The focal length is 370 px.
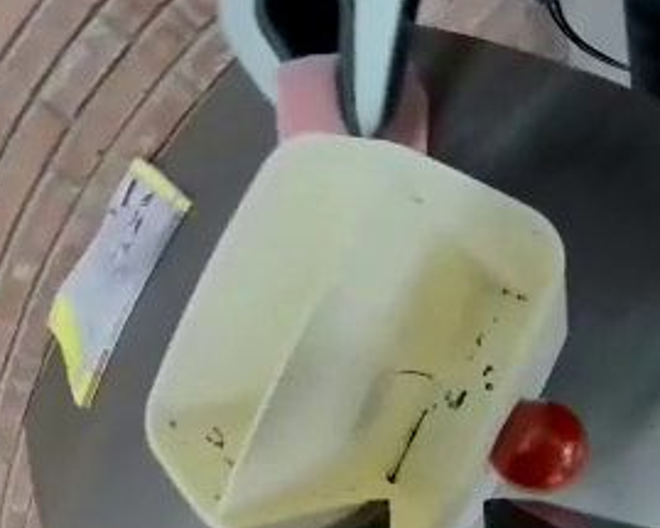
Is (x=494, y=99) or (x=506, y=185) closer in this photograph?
(x=506, y=185)

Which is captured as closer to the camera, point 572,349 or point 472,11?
point 572,349

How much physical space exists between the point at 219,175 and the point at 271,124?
73mm

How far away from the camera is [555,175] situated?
18.2cm

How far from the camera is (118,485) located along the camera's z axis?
0.329 m

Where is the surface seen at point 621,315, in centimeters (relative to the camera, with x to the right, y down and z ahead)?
(13.3, 2.1, 13.5)

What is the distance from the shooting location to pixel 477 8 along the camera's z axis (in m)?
0.626

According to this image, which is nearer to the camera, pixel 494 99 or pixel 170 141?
pixel 494 99

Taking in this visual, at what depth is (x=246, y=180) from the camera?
0.359 metres

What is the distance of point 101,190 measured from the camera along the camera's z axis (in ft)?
1.695

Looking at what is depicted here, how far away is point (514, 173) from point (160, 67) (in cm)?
47.7

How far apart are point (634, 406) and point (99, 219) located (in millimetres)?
636

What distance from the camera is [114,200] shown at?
524 mm

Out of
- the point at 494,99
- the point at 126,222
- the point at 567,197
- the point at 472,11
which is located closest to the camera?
the point at 567,197

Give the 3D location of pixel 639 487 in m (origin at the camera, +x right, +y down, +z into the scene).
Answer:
(0.126, 0.094, 0.102)

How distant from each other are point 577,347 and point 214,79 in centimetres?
54.8

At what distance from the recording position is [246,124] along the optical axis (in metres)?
0.409

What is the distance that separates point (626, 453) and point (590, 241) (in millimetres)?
106

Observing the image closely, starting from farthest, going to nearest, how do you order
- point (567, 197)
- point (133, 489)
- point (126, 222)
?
point (126, 222) → point (133, 489) → point (567, 197)

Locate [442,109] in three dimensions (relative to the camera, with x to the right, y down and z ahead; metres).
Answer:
(0.075, -0.112, 0.251)

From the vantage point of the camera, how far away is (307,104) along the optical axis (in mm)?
157

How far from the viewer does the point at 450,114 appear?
0.803 feet

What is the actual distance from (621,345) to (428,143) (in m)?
0.179
